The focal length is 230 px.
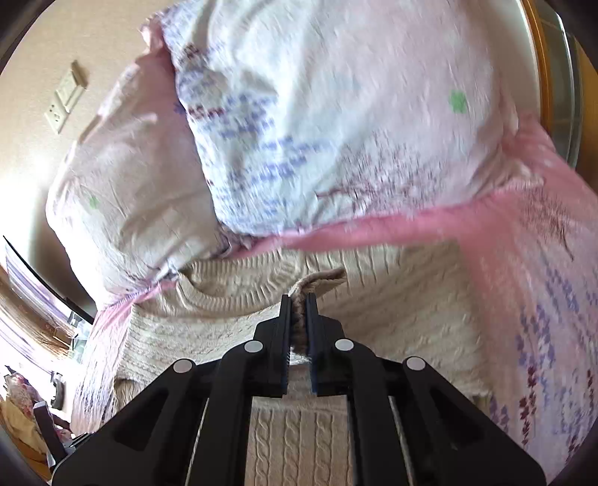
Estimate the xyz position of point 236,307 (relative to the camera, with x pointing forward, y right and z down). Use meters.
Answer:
(0.268, -0.076, 0.079)

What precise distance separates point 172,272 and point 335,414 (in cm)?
33.3

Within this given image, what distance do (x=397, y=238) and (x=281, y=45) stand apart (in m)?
0.240

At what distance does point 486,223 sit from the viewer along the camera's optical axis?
19.7 centimetres

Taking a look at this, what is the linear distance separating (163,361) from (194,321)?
0.079m

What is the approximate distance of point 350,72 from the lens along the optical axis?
6.29 inches

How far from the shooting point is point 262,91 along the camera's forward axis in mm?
193

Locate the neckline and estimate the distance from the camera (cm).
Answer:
(232, 288), 29.7 cm

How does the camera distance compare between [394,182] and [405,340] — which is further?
[394,182]

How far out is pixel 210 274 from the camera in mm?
323

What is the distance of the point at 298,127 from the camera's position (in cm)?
19.9

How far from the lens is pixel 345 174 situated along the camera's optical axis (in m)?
0.217

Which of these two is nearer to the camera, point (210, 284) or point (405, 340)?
point (405, 340)

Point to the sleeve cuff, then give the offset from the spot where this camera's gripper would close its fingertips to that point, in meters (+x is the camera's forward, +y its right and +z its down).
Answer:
(318, 282), offset (0.007, 0.011, -0.013)

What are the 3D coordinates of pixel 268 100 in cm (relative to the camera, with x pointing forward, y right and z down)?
(19.6, -3.0, -14.0)

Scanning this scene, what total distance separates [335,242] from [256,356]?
21.8 centimetres

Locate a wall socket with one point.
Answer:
(63, 100)

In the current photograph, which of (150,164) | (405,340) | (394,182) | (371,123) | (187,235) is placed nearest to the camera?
(405,340)

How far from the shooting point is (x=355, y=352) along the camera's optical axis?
0.070 m

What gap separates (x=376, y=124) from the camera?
0.588 ft
